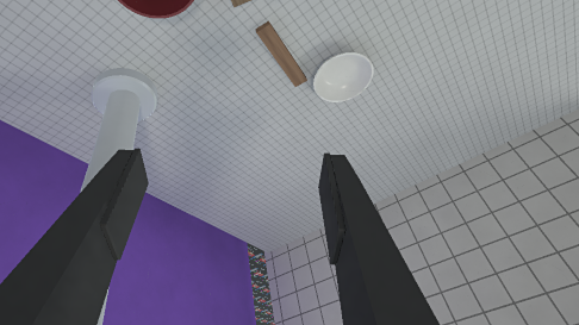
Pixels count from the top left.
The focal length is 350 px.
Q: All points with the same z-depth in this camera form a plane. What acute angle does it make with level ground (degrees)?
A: 52
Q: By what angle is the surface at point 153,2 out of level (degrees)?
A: 81
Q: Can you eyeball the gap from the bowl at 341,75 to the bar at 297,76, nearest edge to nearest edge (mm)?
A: 12
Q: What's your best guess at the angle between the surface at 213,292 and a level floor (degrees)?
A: 90
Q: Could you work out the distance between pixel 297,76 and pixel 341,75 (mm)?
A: 73
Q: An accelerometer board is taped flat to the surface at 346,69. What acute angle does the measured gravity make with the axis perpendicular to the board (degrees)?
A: 0
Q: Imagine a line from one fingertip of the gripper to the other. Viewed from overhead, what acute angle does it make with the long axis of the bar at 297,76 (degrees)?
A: 58
